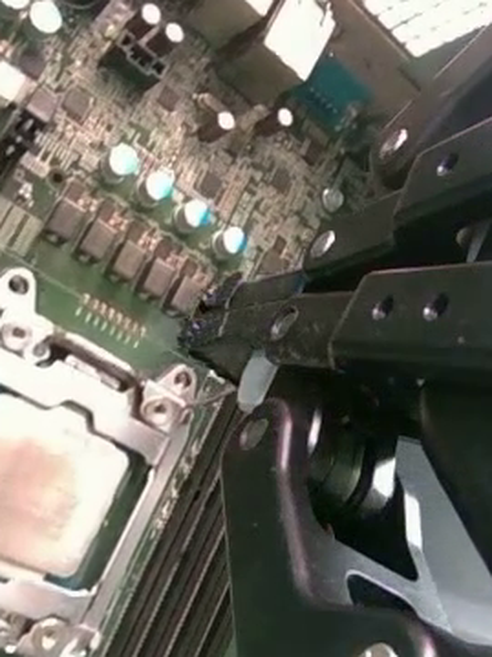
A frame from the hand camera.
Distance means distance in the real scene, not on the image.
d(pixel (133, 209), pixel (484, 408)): 159 mm
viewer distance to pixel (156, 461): 212 mm
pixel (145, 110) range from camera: 221 mm
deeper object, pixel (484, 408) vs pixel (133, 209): Pixel (133, 209)
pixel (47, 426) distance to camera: 195 mm
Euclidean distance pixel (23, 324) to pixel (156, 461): 54 mm
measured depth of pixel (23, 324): 195 mm
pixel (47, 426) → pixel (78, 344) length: 24 mm
